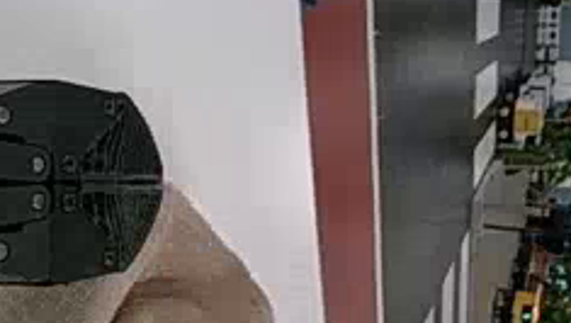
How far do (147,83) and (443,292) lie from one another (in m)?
5.343

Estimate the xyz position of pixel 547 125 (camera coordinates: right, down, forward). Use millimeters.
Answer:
(4524, -635, 8689)

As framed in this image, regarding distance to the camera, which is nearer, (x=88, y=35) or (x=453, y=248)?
(x=88, y=35)

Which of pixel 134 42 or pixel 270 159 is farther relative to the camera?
pixel 270 159

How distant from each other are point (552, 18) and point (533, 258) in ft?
19.527

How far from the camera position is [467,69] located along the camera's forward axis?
231.46 inches

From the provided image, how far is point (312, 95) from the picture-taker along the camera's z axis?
8.434ft

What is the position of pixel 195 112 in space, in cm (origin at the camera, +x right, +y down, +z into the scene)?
(-7.6, -4.2, 46.8)

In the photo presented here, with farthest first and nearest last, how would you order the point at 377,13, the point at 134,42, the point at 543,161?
the point at 543,161
the point at 377,13
the point at 134,42

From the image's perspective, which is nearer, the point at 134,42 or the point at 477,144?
the point at 134,42

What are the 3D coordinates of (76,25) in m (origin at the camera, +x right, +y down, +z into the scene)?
(-0.137, -0.090, 0.366)

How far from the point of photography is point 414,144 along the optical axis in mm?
4138

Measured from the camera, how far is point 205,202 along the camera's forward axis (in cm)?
48.5

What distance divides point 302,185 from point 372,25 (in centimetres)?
272.4

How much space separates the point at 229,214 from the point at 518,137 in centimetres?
863.4

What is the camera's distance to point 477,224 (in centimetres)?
665.5

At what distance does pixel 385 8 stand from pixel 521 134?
19.167 ft

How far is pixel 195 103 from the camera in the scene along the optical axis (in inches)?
18.42

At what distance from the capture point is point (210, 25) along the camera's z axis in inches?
18.77

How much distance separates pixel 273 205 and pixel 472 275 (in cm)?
679.6

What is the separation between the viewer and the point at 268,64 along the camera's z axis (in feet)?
1.828

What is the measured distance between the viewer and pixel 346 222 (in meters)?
3.038

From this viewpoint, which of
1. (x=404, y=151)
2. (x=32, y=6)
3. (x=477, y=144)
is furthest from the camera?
(x=477, y=144)
